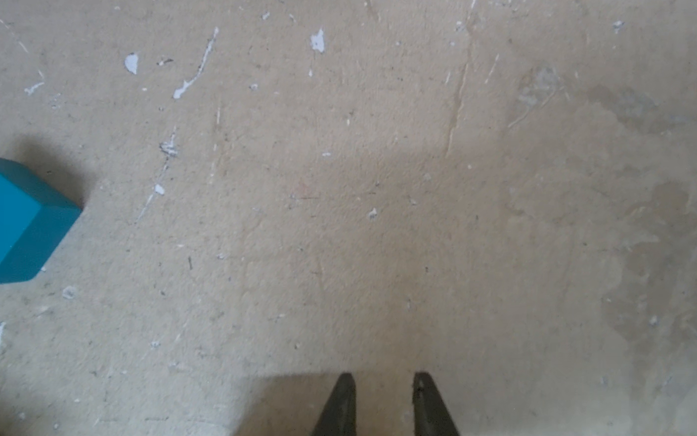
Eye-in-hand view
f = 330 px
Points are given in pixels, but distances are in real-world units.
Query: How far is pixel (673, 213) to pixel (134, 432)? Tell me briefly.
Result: Straight-line distance, pixel (673, 213) to pixel (134, 432): 206 mm.
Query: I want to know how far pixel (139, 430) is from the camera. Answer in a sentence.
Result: Pixel (139, 430) is at a depth of 124 mm.
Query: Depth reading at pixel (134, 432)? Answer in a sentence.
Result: The distance from the camera to pixel (134, 432) is 124 mm.
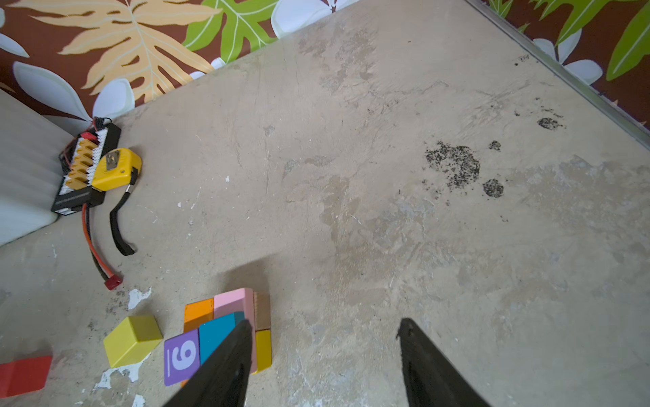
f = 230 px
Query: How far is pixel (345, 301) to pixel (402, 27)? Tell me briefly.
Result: Straight-line distance, pixel (345, 301) to pixel (402, 27): 376 mm.
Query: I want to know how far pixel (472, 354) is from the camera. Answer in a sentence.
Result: Pixel (472, 354) is at a depth of 184 mm.
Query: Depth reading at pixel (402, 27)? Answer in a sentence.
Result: The distance from the camera to pixel (402, 27) is 350 mm.
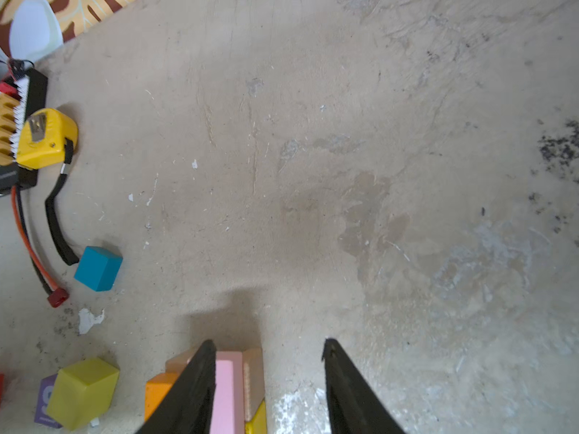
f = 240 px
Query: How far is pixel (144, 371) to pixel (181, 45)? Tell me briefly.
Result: Straight-line distance, pixel (144, 371) to pixel (181, 45): 292 mm.
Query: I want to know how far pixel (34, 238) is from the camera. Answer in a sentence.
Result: Pixel (34, 238) is at a depth of 237 mm.
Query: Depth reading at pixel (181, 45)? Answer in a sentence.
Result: The distance from the camera to pixel (181, 45) is 247 mm.
